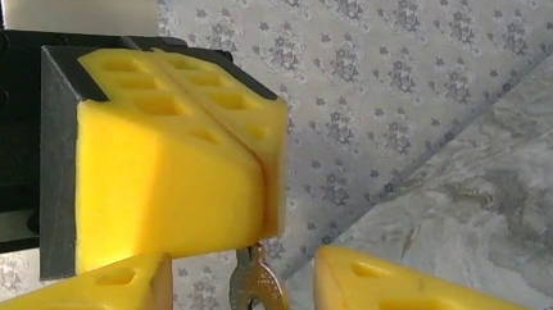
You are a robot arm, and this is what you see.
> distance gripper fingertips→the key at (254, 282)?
Close to 0.3 cm.
